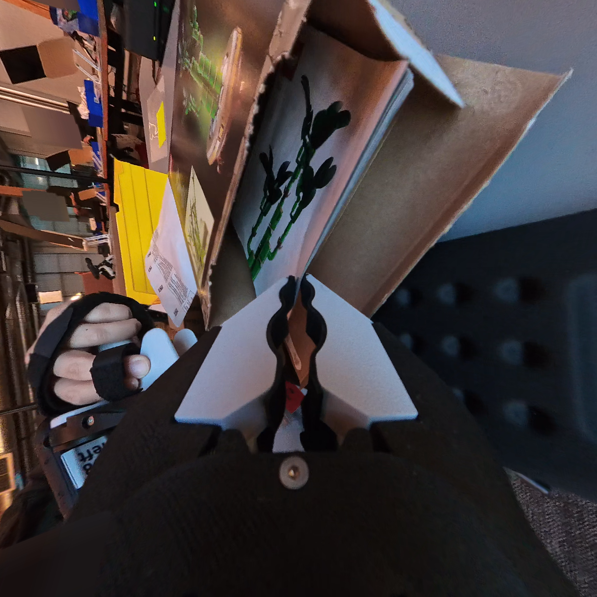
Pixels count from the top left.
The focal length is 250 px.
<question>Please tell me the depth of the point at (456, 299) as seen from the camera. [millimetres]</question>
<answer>109 millimetres.</answer>
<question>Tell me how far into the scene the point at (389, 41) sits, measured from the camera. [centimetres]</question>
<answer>8.6 centimetres.</answer>
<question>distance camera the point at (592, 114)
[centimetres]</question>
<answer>8.7 centimetres.</answer>
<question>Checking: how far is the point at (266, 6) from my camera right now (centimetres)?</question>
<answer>11.3 centimetres.</answer>
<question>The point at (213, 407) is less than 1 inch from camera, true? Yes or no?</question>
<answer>No.</answer>
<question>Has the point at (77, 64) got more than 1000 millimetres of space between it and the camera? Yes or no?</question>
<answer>Yes.</answer>
